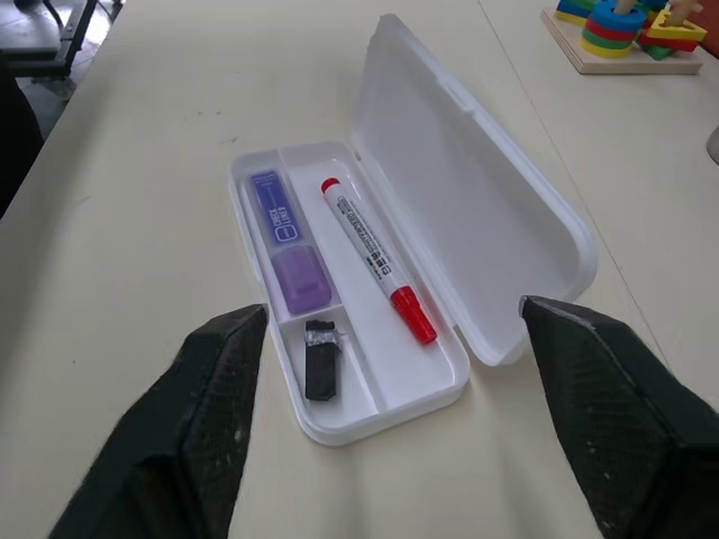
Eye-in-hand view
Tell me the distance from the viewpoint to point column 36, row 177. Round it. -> 31 cm
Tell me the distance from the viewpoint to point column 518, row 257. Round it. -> 20 cm
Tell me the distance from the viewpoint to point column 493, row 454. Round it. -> 22 cm
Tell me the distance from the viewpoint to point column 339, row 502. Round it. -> 20 cm
